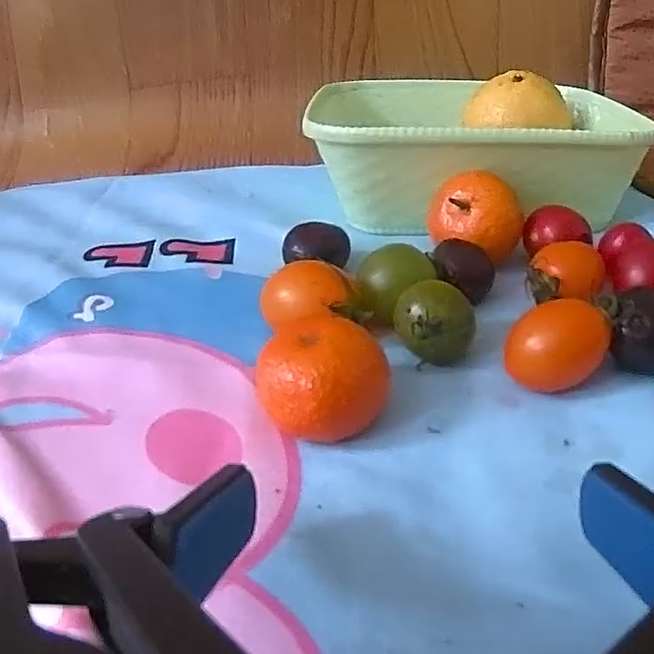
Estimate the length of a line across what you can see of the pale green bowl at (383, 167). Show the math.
Real size ≈ 14.8 cm
Edge pixels: (321, 156), (643, 156)
Size in the image = 643 − 321 = 322 px
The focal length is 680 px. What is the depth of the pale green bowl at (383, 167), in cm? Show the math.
Distance from the camera = focal length × real size / size in the image = 680 × 14.8 / 322 = 31.3 cm
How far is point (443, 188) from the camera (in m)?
0.282
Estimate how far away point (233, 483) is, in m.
0.129
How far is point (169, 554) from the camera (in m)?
0.101
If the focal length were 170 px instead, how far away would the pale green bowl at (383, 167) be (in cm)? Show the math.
Distance from the camera = focal length × real size / size in the image = 170 × 14.8 / 322 = 7.8 cm
